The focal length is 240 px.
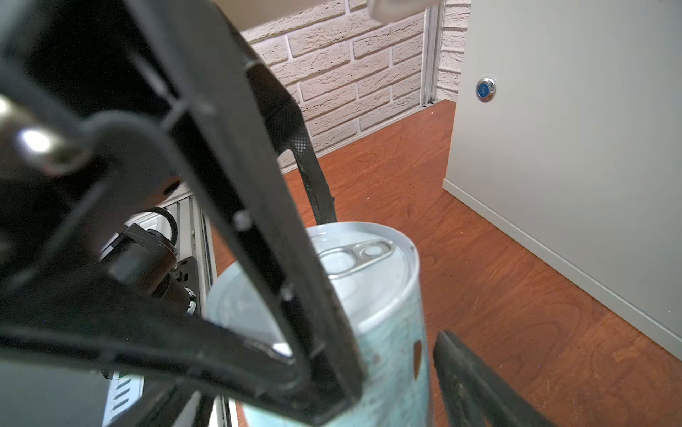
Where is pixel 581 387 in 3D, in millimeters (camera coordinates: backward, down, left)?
(-222, 155, -237)

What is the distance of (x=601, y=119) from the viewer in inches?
8.27

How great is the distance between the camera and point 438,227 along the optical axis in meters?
0.380

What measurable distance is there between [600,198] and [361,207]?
297 millimetres

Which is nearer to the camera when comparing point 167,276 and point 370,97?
point 167,276

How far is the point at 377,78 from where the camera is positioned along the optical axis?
26.11 inches

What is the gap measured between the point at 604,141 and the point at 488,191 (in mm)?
141

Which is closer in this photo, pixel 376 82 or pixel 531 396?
pixel 531 396

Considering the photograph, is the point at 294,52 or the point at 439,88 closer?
the point at 294,52

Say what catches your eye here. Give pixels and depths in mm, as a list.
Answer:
- pale can (388,333): 59 mm

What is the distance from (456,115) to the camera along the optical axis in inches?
13.82

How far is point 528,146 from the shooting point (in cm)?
27.6

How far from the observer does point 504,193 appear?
0.327 m

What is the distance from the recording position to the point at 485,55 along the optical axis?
0.927ft

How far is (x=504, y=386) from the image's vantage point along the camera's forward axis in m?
0.065

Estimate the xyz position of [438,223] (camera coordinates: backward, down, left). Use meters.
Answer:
(-0.386, 0.024, -0.180)

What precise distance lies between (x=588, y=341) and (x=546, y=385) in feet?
0.221
